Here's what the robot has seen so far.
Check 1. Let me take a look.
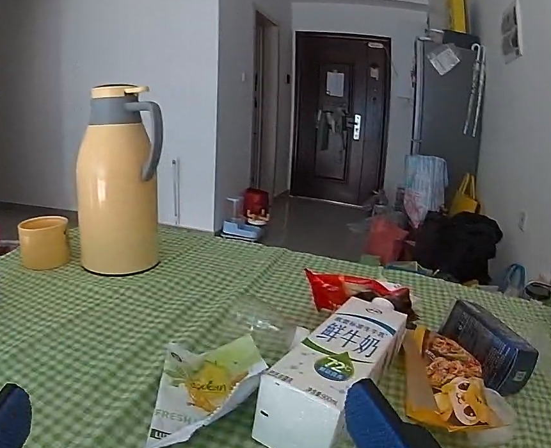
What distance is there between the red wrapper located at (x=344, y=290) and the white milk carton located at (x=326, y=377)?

201mm

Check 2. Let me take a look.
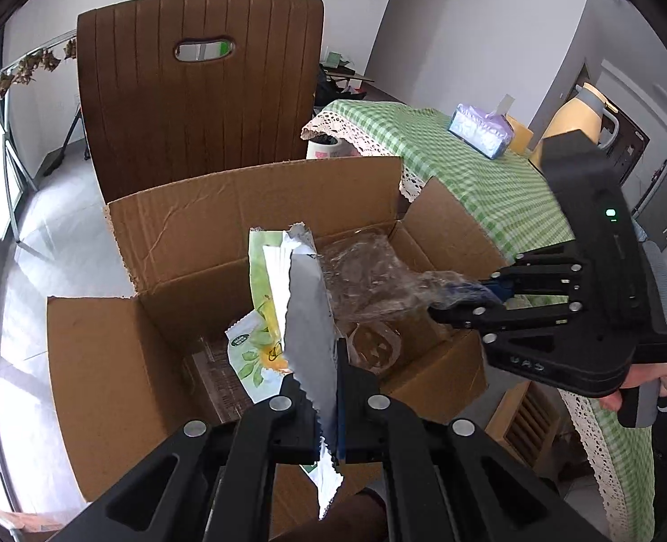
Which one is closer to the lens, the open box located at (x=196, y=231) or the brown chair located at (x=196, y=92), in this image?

the open box

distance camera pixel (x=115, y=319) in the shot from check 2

161mm

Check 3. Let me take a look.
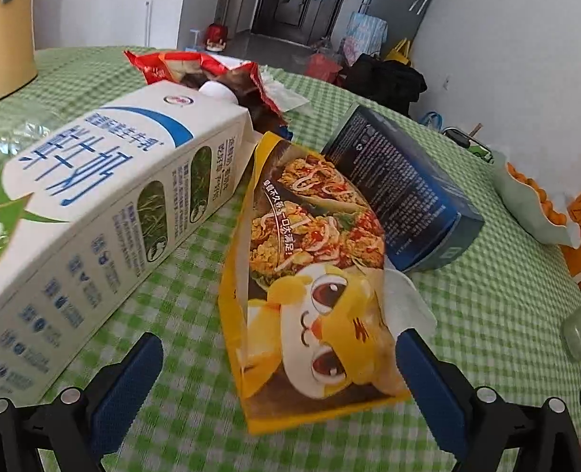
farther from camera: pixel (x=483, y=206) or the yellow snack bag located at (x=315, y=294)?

pixel (x=483, y=206)

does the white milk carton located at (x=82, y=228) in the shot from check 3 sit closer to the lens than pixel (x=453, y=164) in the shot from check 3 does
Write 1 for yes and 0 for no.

1

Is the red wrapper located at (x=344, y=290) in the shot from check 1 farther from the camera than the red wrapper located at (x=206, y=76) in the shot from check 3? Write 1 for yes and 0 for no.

1

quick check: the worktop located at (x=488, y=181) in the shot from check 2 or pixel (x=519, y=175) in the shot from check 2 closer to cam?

the worktop located at (x=488, y=181) in the shot from check 2

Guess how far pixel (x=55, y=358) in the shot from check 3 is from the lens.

90mm

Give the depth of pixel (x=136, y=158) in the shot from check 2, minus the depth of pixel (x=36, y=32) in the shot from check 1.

-2759mm

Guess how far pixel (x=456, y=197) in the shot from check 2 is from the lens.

257mm

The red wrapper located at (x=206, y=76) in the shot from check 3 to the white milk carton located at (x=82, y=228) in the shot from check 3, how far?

138mm

